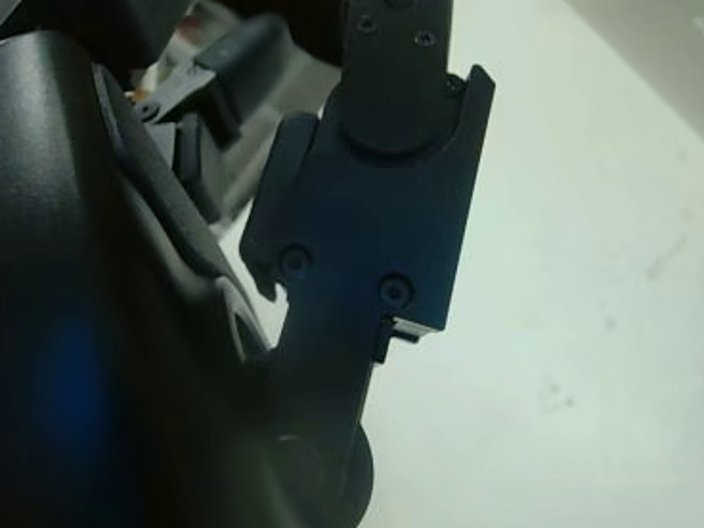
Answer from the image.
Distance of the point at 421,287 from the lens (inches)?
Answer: It's 3.0 in away.
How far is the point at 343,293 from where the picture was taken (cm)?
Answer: It's about 7.6 cm away.
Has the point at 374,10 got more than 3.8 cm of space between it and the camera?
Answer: yes
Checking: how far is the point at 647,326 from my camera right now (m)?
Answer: The point at 647,326 sits about 0.269 m away.
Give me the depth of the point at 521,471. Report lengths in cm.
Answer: About 28.7 cm from the camera.
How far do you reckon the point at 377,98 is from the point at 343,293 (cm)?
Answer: Around 2.7 cm.
